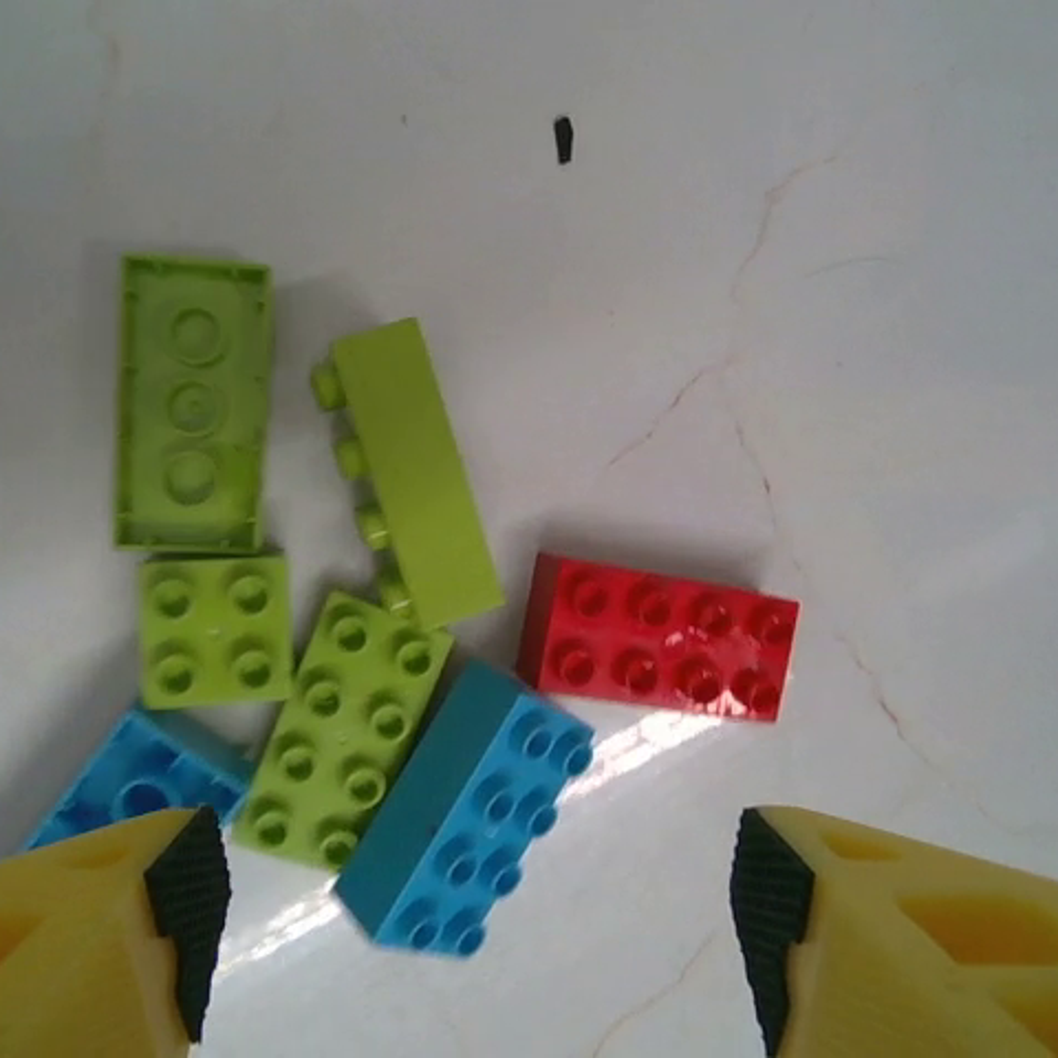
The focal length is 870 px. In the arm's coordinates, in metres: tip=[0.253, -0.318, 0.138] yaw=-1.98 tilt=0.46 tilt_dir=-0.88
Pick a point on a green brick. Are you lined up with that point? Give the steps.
Green brick: at (344, 728)
Going straight down, the gripper lands at: (369, 662)
Error right in the picture: about -0.006 m
Error up in the picture: about -0.016 m
Picture right, in the arm's axes = (cos(yaw), sin(yaw)) = (cos(-1.98), sin(-1.98)) = (-0.398, -0.917)
Picture up, in the arm's axes = (-sin(yaw), cos(yaw)) = (0.917, -0.398)
Move = error right * picture right + error up * picture up = -0.006 * (-0.398, -0.917) + (-0.016) * (0.917, -0.398) = (-0.012, 0.012) m
Target = tip + move = (0.253, -0.318) + (-0.012, 0.012) = (0.241, -0.306) m
Distance to move = sqrt((-0.012)^2 + 0.012^2) = 0.017 m
Lined up (within 0.02 m)? 0.017 < 0.02, so yes
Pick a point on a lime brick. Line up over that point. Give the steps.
Lime brick: at (380, 375)
Going straight down, the gripper lands at: (369, 662)
Error right in the picture: about 0.001 m
Error up in the picture: about 0.063 m
Picture right, in the arm's axes = (cos(yaw), sin(yaw)) = (cos(-1.98), sin(-1.98)) = (-0.398, -0.917)
Picture up, in the arm's axes = (-sin(yaw), cos(yaw)) = (0.917, -0.398)
Move = error right * picture right + error up * picture up = 0.001 * (-0.398, -0.917) + 0.063 * (0.917, -0.398) = (0.057, -0.026) m
Target = tip + move = (0.253, -0.318) + (0.057, -0.026) = (0.310, -0.344) m
Distance to move = sqrt(0.057^2 + (-0.026)^2) = 0.063 m
Lined up before moving (within 0.02 m)? 0.063 >= 0.02, so no
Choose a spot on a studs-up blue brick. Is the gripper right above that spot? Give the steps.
Studs-up blue brick: at (439, 854)
Going straight down, the gripper lands at: (369, 662)
Error right in the picture: about 0.013 m
Error up in the picture: about -0.040 m
Picture right, in the arm's axes = (cos(yaw), sin(yaw)) = (cos(-1.98), sin(-1.98)) = (-0.398, -0.917)
Picture up, in the arm's axes = (-sin(yaw), cos(yaw)) = (0.917, -0.398)
Move = error right * picture right + error up * picture up = 0.013 * (-0.398, -0.917) + (-0.040) * (0.917, -0.398) = (-0.042, 0.004) m
Target = tip + move = (0.253, -0.318) + (-0.042, 0.004) = (0.211, -0.314) m
Distance to move = sqrt((-0.042)^2 + 0.004^2) = 0.042 m
Lined up (within 0.02 m)? 0.042 >= 0.02, so no
